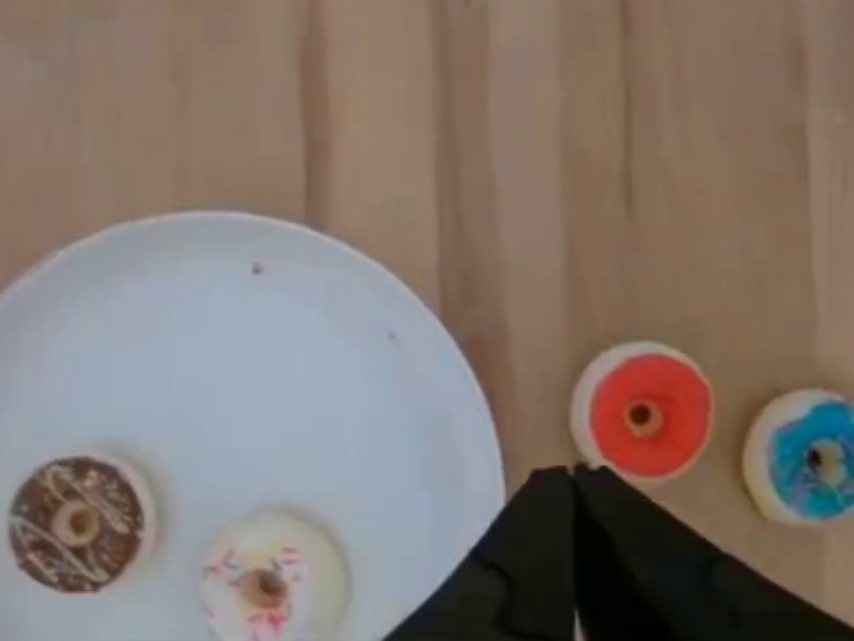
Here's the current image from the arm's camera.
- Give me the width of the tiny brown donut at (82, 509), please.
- 1.9 inches
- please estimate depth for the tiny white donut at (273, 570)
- 9.9 inches
